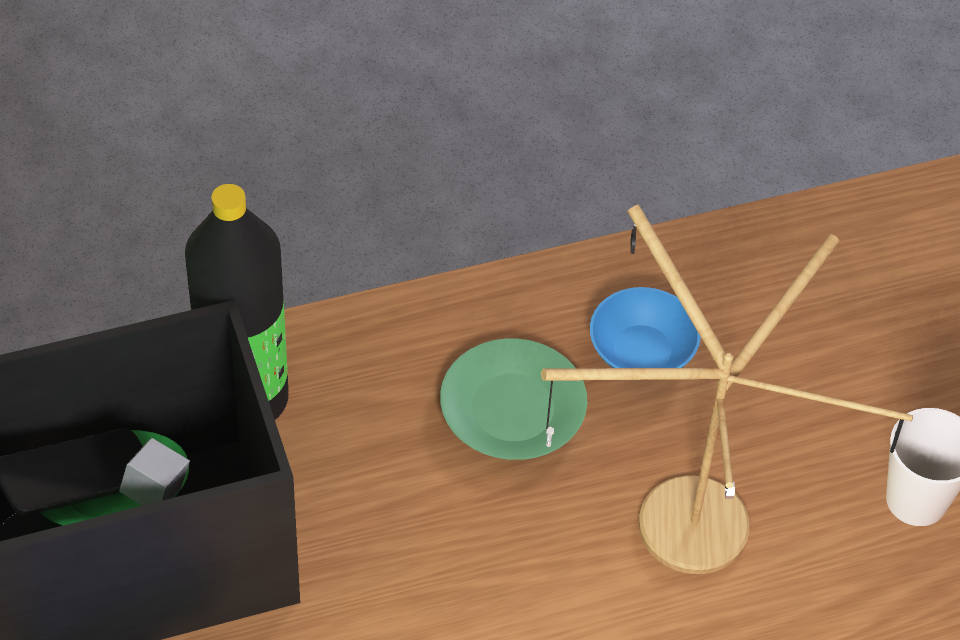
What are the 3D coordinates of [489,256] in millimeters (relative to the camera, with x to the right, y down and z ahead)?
(13, -89, 3274)

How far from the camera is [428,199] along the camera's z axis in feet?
10.931

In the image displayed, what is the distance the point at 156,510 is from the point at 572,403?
50.2cm

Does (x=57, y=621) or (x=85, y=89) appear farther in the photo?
(x=85, y=89)

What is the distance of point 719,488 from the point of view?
2.279 meters

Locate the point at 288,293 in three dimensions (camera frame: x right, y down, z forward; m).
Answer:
(-0.264, -0.036, 3.224)

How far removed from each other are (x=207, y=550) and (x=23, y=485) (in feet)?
0.568

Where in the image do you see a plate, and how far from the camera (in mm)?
(511, 399), 2345 mm

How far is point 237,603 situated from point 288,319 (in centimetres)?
35.2

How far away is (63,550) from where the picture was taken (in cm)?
200.4

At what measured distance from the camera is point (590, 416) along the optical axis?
234.1 cm

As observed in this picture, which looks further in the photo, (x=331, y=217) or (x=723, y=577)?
(x=331, y=217)

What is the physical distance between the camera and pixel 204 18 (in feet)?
11.569

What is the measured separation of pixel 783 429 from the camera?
7.676ft

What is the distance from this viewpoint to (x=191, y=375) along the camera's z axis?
7.197 feet

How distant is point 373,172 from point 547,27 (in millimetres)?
389

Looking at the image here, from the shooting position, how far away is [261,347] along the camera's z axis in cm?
221.5

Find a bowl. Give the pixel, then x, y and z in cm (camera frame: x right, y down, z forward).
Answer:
[643, 330], at (16.8, 1.1, 240.2)

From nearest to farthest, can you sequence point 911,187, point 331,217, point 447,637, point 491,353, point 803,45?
point 447,637 → point 491,353 → point 911,187 → point 331,217 → point 803,45
